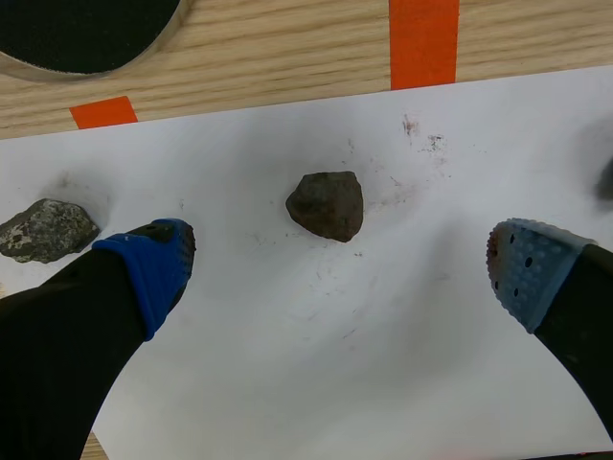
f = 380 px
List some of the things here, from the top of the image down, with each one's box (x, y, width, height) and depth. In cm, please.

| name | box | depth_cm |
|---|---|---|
| orange tape strip | [390, 0, 70, 89] | 11.1 |
| round black disc | [0, 0, 180, 74] | 10.7 |
| white paper sheet | [0, 68, 613, 392] | 16.7 |
| orange tape strip | [70, 96, 68, 33] | 12.1 |
| brown rock | [285, 172, 79, 70] | 11.4 |
| gray speckled rock | [0, 199, 100, 65] | 12.2 |

